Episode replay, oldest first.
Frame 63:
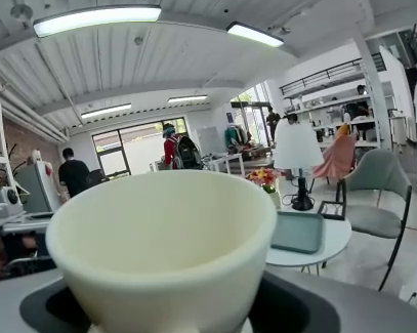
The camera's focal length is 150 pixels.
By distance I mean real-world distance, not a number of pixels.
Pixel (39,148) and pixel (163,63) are 3.26 metres apart.
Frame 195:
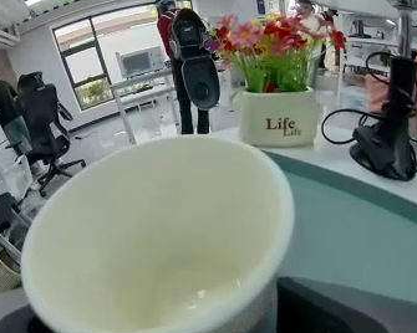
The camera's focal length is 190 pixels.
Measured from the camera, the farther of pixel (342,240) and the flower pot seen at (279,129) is the flower pot seen at (279,129).
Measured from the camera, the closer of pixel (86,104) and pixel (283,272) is pixel (283,272).
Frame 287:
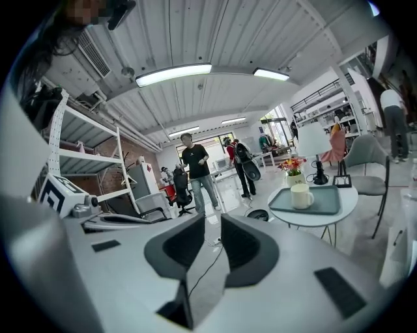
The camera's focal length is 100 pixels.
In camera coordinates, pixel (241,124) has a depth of 4.55 metres.
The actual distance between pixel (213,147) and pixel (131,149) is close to 3.18 metres.
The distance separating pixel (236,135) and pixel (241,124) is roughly 0.70 metres.
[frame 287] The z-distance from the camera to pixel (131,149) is 2.55 metres.
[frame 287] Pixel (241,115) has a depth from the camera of 4.00 metres.
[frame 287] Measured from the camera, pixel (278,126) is 4.28 metres away.
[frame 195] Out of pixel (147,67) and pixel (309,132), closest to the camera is pixel (309,132).
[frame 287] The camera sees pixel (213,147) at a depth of 4.40 metres.
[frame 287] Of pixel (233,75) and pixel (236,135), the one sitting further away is pixel (236,135).
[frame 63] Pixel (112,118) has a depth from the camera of 4.01 metres.
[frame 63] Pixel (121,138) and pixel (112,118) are 0.68 metres apart.
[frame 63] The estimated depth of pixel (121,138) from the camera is 4.10 metres.
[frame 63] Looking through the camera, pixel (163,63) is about 2.69 metres away.
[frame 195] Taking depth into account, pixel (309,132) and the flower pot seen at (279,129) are 0.05 metres apart.
